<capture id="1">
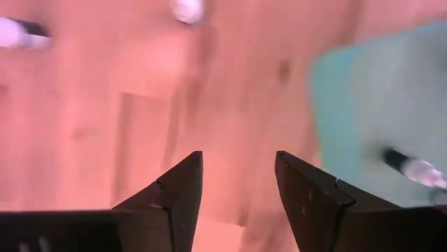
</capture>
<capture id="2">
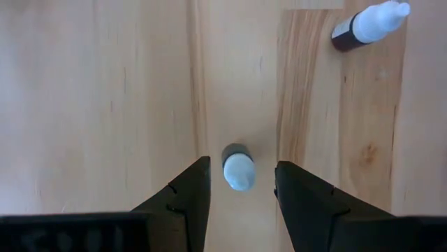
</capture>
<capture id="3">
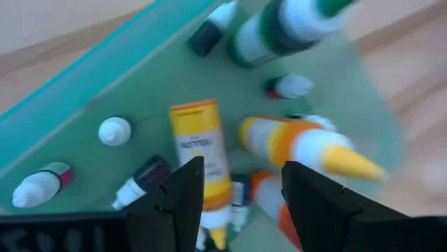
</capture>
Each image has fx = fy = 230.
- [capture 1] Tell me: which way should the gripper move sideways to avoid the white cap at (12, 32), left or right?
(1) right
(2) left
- 1
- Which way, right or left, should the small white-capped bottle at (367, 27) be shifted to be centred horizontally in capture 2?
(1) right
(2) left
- 2
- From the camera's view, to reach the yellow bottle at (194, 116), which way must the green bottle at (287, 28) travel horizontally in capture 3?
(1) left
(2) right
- 1
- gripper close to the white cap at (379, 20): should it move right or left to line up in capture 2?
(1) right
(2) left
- 1
